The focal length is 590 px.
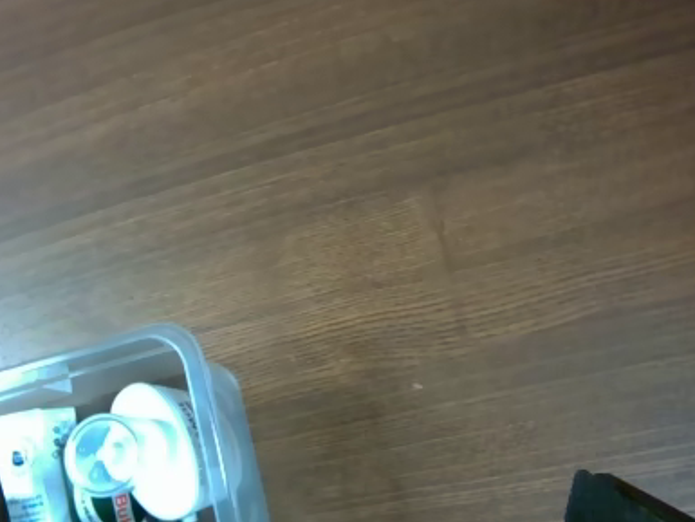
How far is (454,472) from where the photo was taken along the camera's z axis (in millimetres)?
319

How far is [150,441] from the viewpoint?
22.4 cm

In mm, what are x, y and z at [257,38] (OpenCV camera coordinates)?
(-62, -152, 402)

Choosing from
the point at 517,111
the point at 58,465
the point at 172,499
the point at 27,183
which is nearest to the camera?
the point at 172,499

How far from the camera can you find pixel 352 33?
1.292ft

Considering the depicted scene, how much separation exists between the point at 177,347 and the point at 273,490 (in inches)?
4.88

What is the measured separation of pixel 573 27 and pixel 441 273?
176mm

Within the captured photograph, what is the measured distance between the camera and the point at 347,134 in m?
0.376

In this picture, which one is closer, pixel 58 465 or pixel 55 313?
pixel 58 465

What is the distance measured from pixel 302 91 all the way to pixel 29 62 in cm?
21.1

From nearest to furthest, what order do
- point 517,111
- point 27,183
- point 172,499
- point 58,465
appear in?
point 172,499, point 58,465, point 517,111, point 27,183

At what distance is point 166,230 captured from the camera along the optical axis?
0.374m

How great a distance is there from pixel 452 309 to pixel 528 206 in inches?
2.96

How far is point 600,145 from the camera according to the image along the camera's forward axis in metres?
0.356

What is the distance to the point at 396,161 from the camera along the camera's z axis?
0.368 m

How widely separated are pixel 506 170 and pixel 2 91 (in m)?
0.361

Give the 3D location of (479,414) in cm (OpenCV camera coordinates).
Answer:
(7.2, 8.5, 32.5)

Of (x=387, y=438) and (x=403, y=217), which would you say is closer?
(x=387, y=438)

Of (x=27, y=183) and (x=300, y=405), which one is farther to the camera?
(x=27, y=183)

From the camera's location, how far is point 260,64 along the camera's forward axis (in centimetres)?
39.6

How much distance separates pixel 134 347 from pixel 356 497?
0.494 ft

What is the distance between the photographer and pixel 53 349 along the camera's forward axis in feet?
1.190

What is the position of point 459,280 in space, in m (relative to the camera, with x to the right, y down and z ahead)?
(0.064, 0.012, 0.345)
